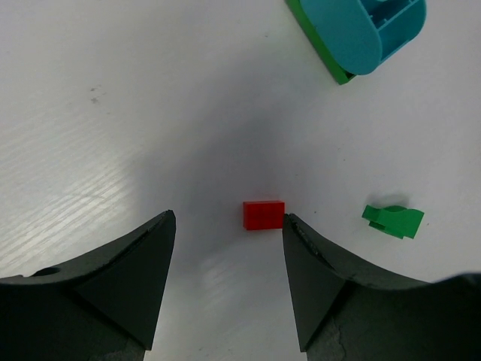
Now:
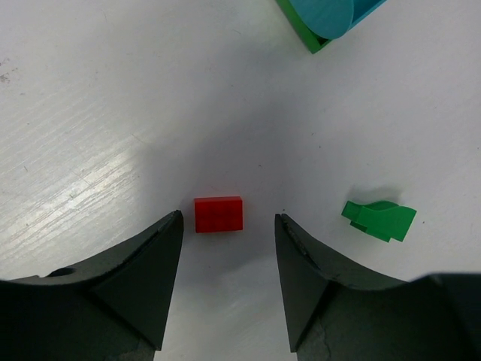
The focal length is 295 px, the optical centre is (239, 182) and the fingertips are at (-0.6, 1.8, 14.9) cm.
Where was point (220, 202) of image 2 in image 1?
[267, 204]
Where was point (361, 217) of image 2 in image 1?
[381, 218]
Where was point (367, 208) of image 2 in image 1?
[386, 210]
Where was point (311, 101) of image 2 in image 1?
[338, 123]
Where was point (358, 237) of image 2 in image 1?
[377, 235]
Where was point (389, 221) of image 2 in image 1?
[403, 221]
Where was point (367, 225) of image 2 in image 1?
[386, 224]
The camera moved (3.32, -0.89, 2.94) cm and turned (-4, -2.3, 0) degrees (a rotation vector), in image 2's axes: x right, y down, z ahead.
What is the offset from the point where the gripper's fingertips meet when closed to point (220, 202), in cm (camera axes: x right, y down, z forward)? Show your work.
In image 1: (267, 204)
Lens distortion: small
With the camera's turn undone = (267, 204) rotated by (4, 2.3, 0) degrees = (279, 183)
Parallax in x = 279 − 220 = 59 px
Pixels from centre = 279 − 239 = 40 px
Depth = (focal length × move right − pixels from centre × move ahead) ÷ parallax = (295 × 3.32 − 40 × 2.94) ÷ 59 = (979.4 − 117.6) ÷ 59 = 861.8 ÷ 59 = 14.6 cm
Right of the camera = (x − centre x) × depth ÷ focal length = (220 − 239) × 14.6 ÷ 295 = -0.9 cm
Down from the camera = (y − centre y) × depth ÷ focal length = (202 − 182) × 14.6 ÷ 295 = 1.0 cm
Offset = (right, down, depth) − fingertips = (-0.9, 1.0, 14.6) − (-0.6, 1.8, 14.9) = (-0.3, -0.8, -0.3) cm
Between the fingers? yes
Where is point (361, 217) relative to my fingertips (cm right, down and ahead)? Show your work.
In image 1: (381, 218)
Lens distortion: small
With the camera's turn undone = (381, 218) rotated by (4, 2.3, 0) degrees = (395, 198)
Parallax in x = 395 − 361 = 34 px
Pixels from centre = 395 − 239 = 156 px
Depth = (focal length × move right − pixels from centre × move ahead) ÷ parallax = (295 × 3.32 − 156 × 2.94) ÷ 34 = (979.4 − 458.64) ÷ 34 = 520.76 ÷ 34 = 15.3 cm
Right of the camera = (x − centre x) × depth ÷ focal length = (361 − 239) × 15.3 ÷ 295 = 6.3 cm
Down from the camera = (y − centre y) × depth ÷ focal length = (217 − 182) × 15.3 ÷ 295 = 1.8 cm
Offset = (right, down, depth) − fingertips = (6.3, 1.8, 15.3) − (-0.6, 1.8, 14.9) = (6.9, 0.0, 0.4) cm
Between the fingers? no
